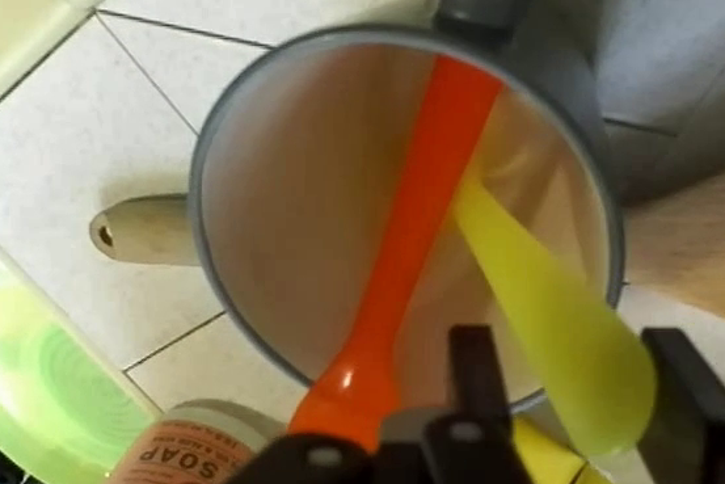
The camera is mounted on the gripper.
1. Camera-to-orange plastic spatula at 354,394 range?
~23 centimeters
